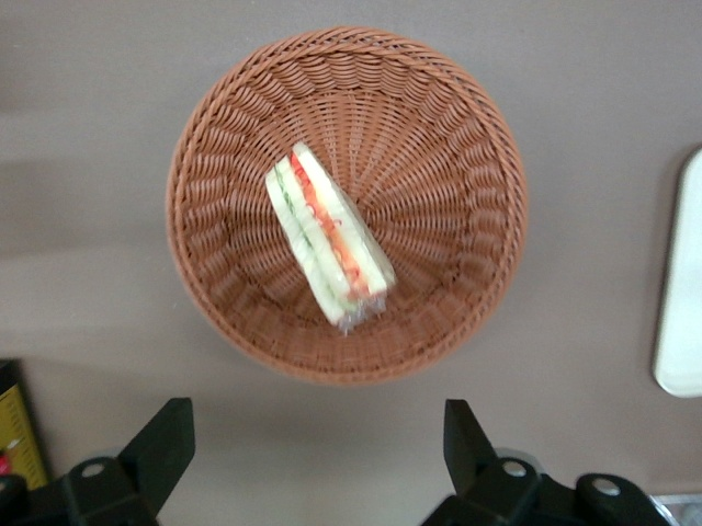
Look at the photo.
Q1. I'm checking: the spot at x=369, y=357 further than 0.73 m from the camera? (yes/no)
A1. no

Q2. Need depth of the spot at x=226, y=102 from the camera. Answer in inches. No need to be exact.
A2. 13 in

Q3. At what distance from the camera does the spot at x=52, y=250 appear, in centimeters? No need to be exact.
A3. 40 cm

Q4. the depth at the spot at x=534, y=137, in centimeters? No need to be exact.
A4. 38 cm

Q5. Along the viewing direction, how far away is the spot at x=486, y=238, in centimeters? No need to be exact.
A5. 37 cm

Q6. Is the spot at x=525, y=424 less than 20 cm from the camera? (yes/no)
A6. no

